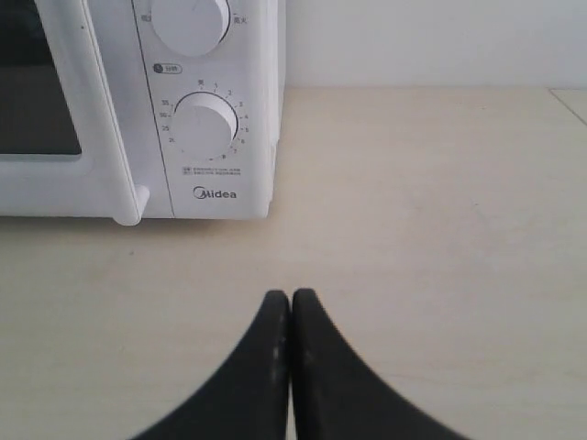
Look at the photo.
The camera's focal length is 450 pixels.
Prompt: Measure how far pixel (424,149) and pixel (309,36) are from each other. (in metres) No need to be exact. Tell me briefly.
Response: About 0.23 m, straight-line.

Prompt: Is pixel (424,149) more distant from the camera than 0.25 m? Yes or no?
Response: Yes.

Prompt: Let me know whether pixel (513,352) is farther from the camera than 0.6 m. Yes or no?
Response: No.

